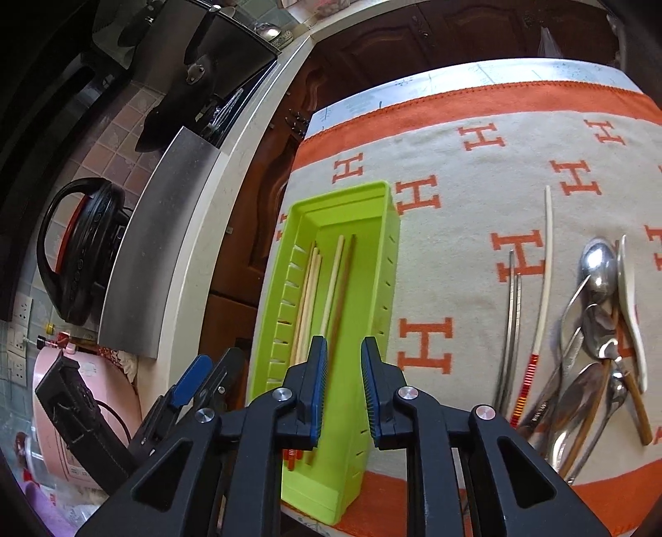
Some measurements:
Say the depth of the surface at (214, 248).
29.6 cm

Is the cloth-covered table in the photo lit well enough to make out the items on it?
Yes, the table is lit well enough to see the items on it clearly.

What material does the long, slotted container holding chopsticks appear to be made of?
It appears to be made of plastic.

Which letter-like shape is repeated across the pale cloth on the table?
An orange letter H

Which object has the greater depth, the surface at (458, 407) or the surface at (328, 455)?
The surface at (328, 455)

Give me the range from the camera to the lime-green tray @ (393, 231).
21.9 cm

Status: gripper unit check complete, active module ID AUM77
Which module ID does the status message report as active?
AUM77

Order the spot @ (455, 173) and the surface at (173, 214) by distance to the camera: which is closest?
The spot @ (455, 173)

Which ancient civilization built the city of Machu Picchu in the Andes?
The Inca civilization built Machu Picchu.

